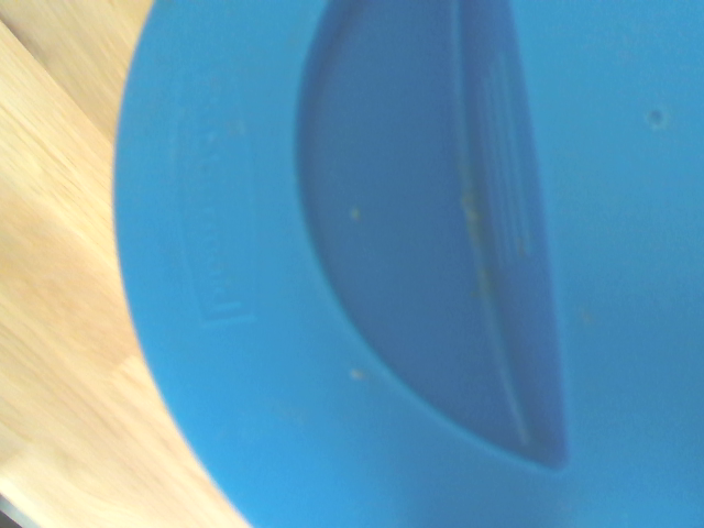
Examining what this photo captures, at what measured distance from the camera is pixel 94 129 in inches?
14.69

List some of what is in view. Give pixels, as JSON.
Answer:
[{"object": "blue lid", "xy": [418, 265]}]

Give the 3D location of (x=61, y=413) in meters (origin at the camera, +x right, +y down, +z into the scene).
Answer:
(-0.181, 0.096, 0.417)

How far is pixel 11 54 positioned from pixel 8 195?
76 mm

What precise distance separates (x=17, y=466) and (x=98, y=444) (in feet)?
0.171

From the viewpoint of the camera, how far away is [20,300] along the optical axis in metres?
0.392

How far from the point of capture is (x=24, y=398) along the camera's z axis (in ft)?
1.350

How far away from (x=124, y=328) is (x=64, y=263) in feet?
0.169

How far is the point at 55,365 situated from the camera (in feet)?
1.336

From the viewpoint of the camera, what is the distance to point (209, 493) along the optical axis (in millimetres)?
453

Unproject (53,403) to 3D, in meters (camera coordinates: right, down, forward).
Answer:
(-0.185, 0.089, 0.415)

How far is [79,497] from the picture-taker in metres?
0.436

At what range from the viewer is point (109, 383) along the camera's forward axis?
1.361 ft

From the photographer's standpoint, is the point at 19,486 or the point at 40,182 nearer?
the point at 40,182

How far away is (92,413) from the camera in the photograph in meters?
0.420

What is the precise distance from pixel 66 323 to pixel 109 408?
61 millimetres

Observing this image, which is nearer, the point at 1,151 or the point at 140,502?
the point at 1,151
